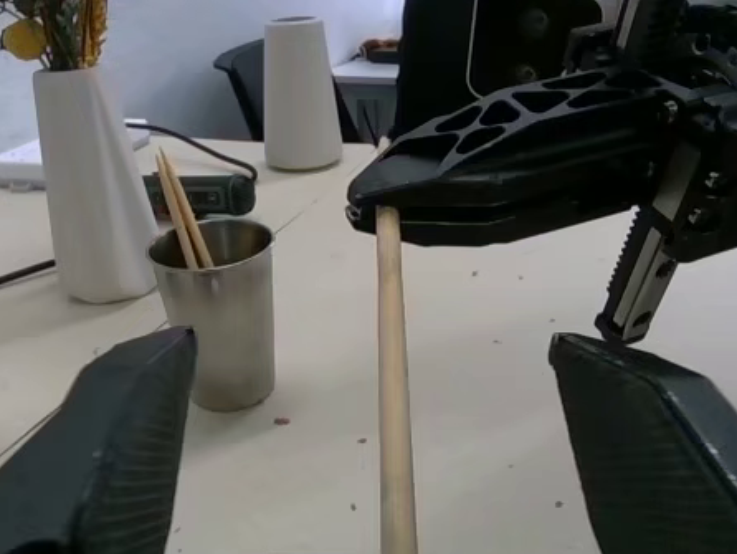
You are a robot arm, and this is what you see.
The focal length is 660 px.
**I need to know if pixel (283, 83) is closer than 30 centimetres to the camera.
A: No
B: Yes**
A: No

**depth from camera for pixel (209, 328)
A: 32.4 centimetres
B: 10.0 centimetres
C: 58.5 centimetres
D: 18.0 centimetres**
A: 32.4 centimetres

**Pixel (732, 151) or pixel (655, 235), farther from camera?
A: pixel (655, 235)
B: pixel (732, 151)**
A: pixel (655, 235)

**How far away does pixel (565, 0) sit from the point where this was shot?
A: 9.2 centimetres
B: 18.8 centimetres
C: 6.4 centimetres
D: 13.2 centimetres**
B: 18.8 centimetres

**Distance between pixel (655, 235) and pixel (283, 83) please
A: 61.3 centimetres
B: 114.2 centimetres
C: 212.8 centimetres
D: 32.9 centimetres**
A: 61.3 centimetres

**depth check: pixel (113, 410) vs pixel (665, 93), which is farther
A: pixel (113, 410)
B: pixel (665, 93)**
B: pixel (665, 93)

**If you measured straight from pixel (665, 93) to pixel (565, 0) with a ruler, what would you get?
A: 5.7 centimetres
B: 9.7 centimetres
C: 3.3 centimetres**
A: 5.7 centimetres

